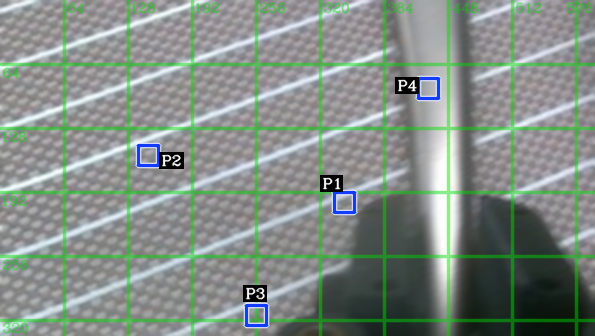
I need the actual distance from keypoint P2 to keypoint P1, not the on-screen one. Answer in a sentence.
Between keypoint P2 and keypoint P1, the distance is 3.9 cm.
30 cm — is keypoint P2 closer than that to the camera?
Yes.
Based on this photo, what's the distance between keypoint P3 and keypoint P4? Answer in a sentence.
The real-world distance between keypoint P3 and keypoint P4 is approximately 5.2 cm.
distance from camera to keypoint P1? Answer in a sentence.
Measured from the camera, keypoint P1 is 11.3 cm away.
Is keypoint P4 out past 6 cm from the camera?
Yes.
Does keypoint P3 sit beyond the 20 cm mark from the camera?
No.
